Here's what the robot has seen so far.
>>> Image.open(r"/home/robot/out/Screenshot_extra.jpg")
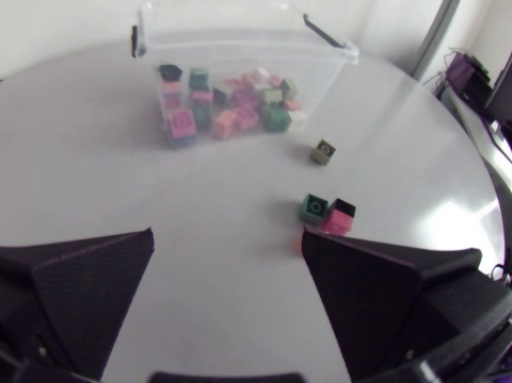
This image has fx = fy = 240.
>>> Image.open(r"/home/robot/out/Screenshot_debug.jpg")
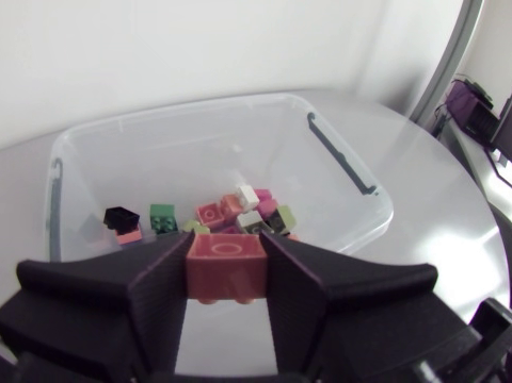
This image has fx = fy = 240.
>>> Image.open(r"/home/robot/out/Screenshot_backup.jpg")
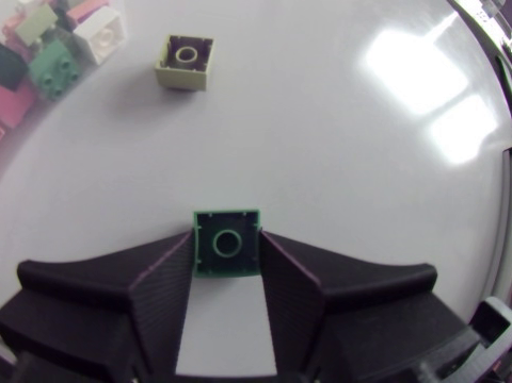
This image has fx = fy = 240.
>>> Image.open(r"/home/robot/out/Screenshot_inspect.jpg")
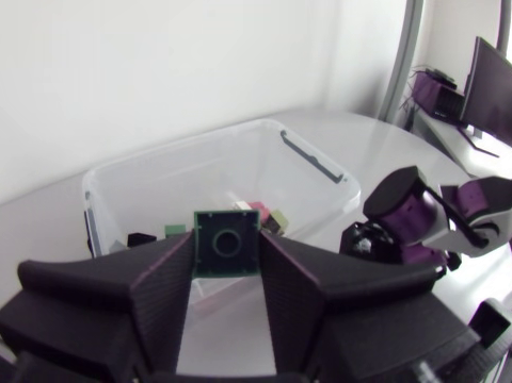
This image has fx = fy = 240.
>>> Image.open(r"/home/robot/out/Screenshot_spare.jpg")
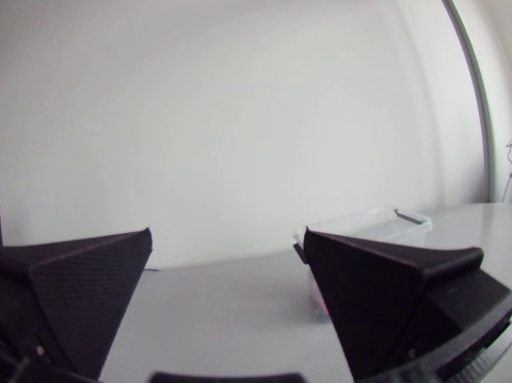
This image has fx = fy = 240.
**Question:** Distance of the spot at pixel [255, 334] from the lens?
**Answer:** 45 cm.

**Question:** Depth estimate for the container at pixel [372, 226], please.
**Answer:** 58 cm.

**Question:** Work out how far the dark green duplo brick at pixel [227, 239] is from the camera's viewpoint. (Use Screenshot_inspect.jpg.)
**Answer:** 11 cm.

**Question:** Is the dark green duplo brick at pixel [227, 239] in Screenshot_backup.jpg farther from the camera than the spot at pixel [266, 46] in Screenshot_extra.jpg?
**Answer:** No.

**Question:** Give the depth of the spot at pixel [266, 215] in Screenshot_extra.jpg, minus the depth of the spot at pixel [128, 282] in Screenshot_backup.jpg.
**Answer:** 28 cm.

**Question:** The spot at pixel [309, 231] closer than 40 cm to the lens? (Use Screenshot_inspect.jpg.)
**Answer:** Yes.

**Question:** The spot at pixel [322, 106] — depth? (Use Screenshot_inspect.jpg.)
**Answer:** 95 cm.

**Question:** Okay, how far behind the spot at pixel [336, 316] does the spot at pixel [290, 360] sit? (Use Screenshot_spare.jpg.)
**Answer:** 28 cm.

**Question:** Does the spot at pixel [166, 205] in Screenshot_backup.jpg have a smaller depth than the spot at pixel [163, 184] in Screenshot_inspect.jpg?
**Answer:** Yes.

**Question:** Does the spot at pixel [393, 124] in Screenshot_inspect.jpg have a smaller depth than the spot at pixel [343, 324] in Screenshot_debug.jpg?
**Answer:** No.

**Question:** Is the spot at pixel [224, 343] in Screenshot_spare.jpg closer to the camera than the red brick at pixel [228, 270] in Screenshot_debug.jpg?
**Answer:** No.

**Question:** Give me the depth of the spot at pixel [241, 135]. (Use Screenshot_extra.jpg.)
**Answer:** 37 cm.

